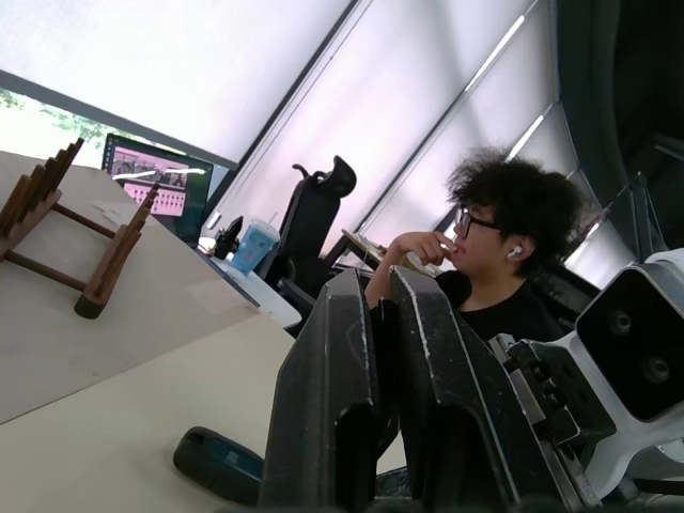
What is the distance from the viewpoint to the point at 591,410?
0.490 feet

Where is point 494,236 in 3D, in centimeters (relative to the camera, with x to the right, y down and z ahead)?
(30.3, -3.9, 83.6)

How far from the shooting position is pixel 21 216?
0.431 metres

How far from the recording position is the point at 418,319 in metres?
0.072

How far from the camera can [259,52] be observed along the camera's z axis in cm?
118.2

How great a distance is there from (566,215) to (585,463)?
76.3cm

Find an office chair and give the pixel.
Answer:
(315,230)

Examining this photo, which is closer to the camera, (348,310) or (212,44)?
(348,310)

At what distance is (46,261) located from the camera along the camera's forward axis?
424mm

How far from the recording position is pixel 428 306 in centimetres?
7.5

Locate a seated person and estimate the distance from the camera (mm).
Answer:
[503,251], 838 mm

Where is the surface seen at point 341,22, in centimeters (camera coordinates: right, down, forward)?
(0.1, -76.8, 138.2)

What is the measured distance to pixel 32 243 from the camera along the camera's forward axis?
433 mm

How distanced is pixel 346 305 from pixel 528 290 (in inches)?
34.85

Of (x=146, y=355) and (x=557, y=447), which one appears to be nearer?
(x=557, y=447)

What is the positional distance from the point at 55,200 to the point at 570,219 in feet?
2.791

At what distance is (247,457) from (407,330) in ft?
1.059

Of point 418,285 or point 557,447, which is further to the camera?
point 557,447

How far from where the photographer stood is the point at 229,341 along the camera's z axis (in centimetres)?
53.0
